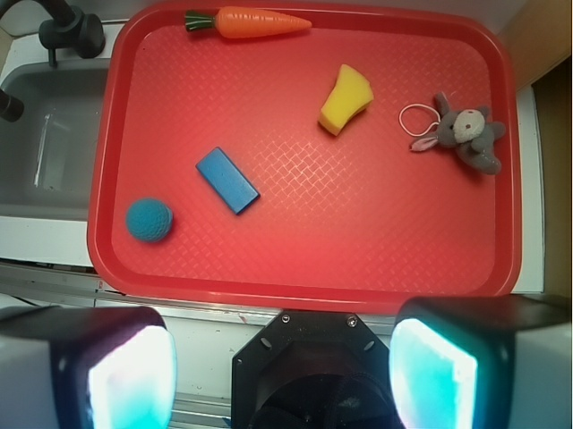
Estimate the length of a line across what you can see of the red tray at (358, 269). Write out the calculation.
Actual size ≈ 42.3 cm
Edges: (99, 142), (518, 169)
Size in the image = sqrt((518 - 99)^2 + (169 - 142)^2) = 420 px
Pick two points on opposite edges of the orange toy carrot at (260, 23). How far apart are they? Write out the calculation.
Actual size ≈ 13.2 cm
Edges: (184, 23), (311, 23)
Size in the image = 311 - 184 = 127 px
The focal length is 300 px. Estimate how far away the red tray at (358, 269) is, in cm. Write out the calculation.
Depth = focal length * actual size / size in the image = 300 * 42.3 / 420 = 30.2 cm
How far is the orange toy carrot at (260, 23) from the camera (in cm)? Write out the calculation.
Depth = focal length * actual size / size in the image = 300 * 13.2 / 127 = 31.2 cm
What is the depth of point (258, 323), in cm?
28.4
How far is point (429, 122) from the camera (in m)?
0.296
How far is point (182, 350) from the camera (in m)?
0.288
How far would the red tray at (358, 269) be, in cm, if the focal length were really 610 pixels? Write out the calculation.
Depth = focal length * actual size / size in the image = 610 * 42.3 / 420 = 61.4 cm
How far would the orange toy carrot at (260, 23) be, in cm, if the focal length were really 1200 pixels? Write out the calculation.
Depth = focal length * actual size / size in the image = 1200 * 13.2 / 127 = 124.7 cm
